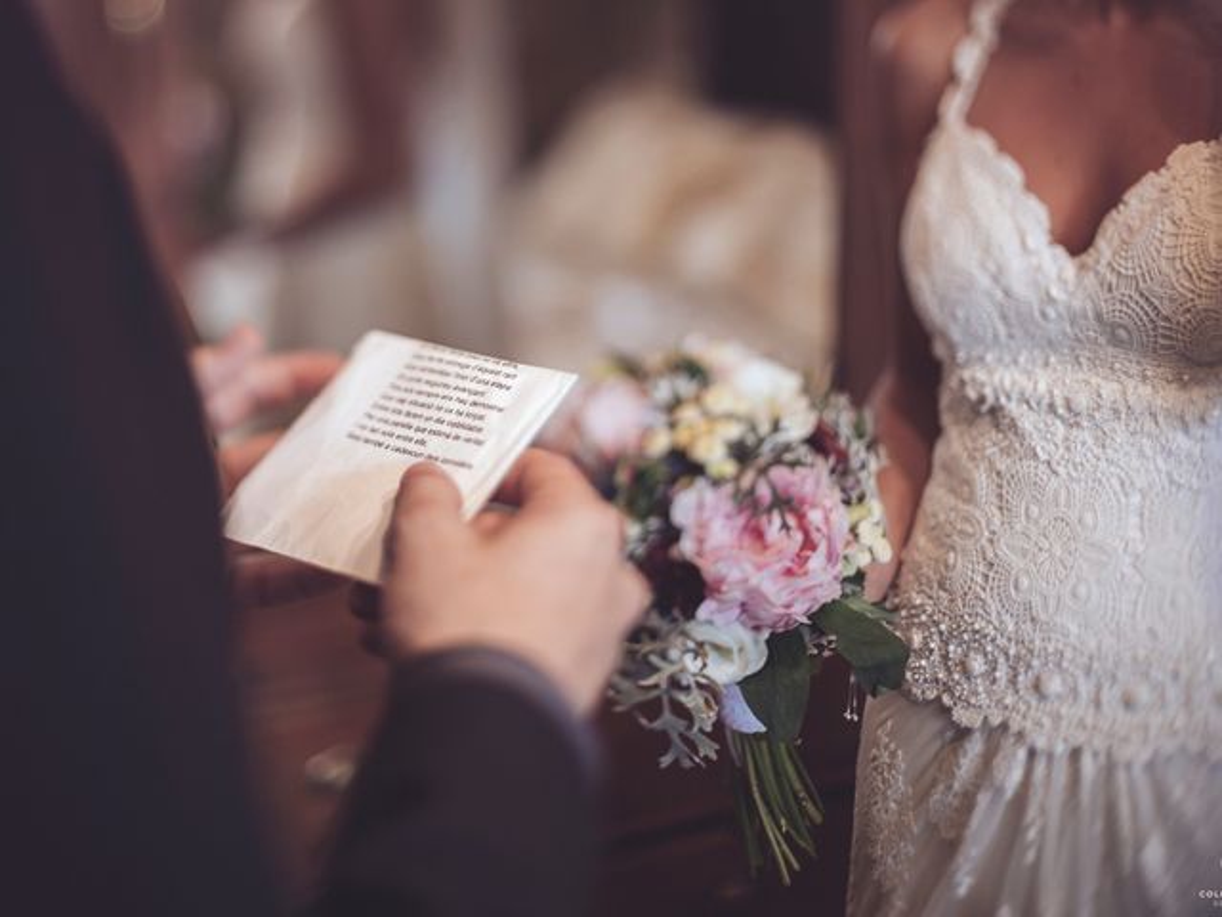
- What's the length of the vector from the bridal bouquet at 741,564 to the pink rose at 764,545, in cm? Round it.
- ~2 cm
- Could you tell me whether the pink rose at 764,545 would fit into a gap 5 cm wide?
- No
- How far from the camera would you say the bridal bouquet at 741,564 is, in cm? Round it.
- ~103 cm
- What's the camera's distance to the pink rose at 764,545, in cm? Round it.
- ~103 cm
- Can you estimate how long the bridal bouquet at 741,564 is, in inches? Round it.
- ~13 in
